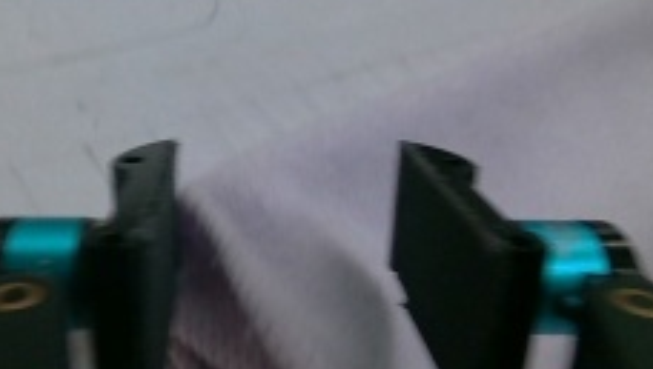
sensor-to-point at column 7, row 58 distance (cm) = 16.0
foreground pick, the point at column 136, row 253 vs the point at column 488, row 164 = point at column 136, row 253
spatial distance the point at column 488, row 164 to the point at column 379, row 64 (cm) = 7.1
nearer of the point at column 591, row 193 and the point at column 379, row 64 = point at column 591, row 193
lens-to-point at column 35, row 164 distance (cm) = 14.3
